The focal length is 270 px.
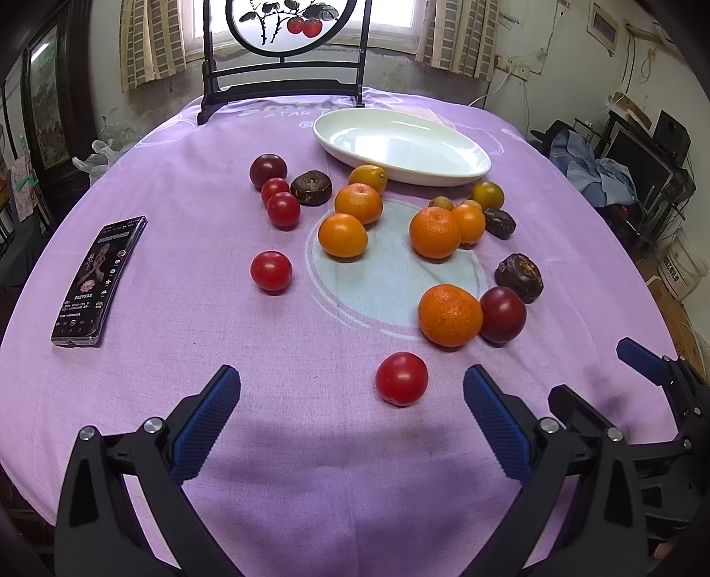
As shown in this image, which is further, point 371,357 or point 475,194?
point 475,194

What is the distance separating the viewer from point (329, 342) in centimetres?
17.5

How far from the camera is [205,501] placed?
0.339 feet

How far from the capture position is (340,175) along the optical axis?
300 millimetres

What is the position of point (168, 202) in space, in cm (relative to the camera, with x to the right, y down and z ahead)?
(-21.4, -10.6, 25.6)

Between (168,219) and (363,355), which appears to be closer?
(363,355)

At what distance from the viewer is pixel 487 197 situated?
0.897 ft

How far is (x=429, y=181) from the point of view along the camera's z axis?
27.0cm

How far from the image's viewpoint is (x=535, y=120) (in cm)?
97.0

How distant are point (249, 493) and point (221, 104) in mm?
732

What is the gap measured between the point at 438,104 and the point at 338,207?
0.568m

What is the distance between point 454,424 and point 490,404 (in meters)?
0.075

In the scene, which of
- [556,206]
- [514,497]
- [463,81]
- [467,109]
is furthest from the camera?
[463,81]

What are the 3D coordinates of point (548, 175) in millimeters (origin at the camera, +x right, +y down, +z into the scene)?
(392, -232, 399)

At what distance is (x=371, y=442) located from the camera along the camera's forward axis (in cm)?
13.7

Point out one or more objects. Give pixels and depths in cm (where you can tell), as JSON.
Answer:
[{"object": "white oval ceramic dish", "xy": [401, 147], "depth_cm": 36.1}, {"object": "black smartphone", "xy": [99, 279]}, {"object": "counter", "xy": [310, 465], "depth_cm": 12.7}, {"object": "purple cloth", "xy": [132, 275], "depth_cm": 19.2}, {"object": "small red tomato", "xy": [401, 377], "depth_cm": 14.0}]

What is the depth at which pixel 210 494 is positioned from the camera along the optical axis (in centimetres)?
10.7

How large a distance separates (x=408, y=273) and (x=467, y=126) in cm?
48.1
